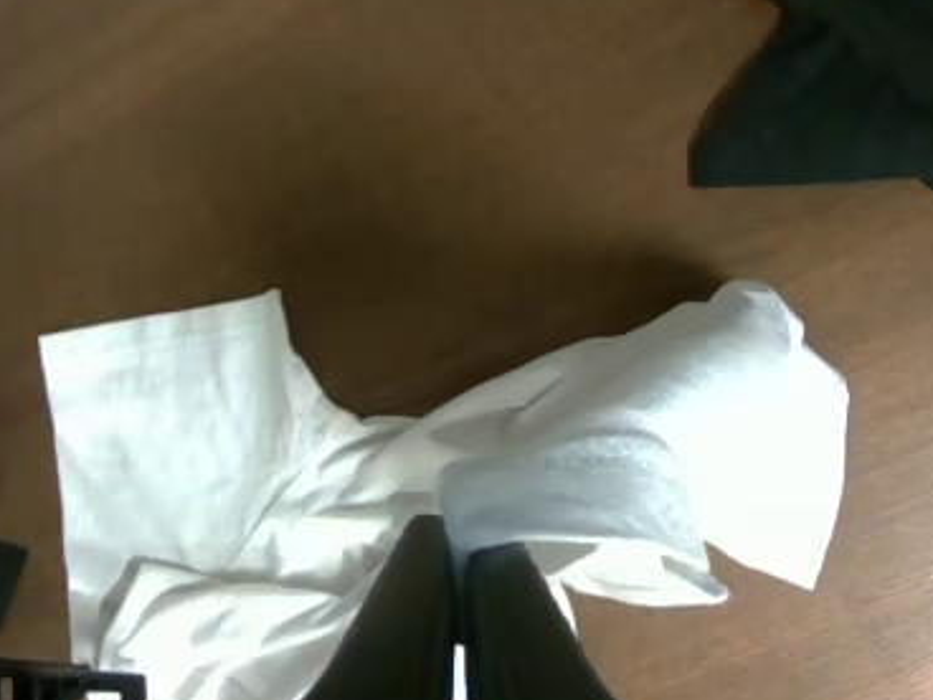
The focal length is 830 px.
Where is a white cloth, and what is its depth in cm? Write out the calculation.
Position in the image: (214, 452)
Opposite edges: (65, 526), (841, 441)
Size in the image = √((841 - 65)² + (526 - 441)²) = 781 px
Real size ≈ 45.4 cm
Distance = focal length · real size / size in the image = 830 · 45.4 / 781 = 48.2 cm
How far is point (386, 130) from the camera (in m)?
0.51
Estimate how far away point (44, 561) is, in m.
0.52
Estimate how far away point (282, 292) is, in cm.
50.8
